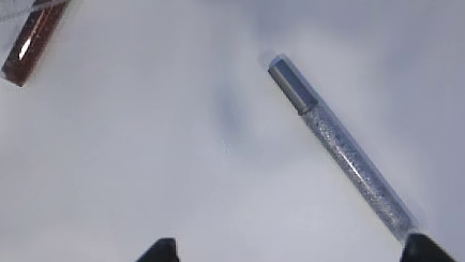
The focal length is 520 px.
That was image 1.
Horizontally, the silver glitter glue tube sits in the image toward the right.
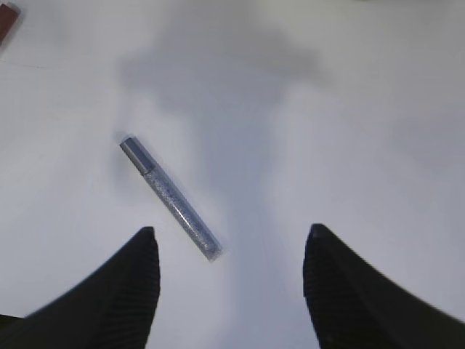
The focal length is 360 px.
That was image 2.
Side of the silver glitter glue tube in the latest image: left.
